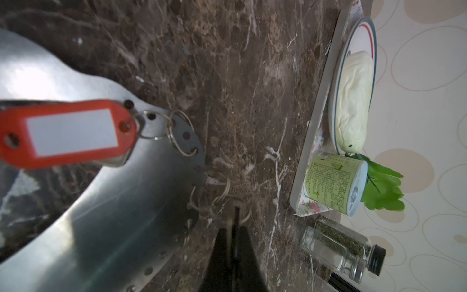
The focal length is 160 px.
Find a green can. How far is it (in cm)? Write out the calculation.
Position in the image: (336, 173)
Edges: (327, 206), (342, 156)
Span in pixels = √((342 - 327)² + (206 - 156)²) = 52 px
Real span ≈ 6.9 cm
Depth = focal length × real span / span in pixels = 160 × 6.9 / 52 = 21.2 cm
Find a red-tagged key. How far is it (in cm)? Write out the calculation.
Position in the image: (49, 135)
Edges: (64, 103), (70, 163)
Span in pixels = √((70 - 64)² + (163 - 103)²) = 60 px
Real span ≈ 2.5 cm
Depth = focal length × real span / span in pixels = 160 × 2.5 / 60 = 6.7 cm
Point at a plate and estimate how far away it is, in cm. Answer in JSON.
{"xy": [362, 39], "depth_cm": 25.5}
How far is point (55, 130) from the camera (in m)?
0.069
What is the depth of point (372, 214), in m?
0.458
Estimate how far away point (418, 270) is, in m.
0.411
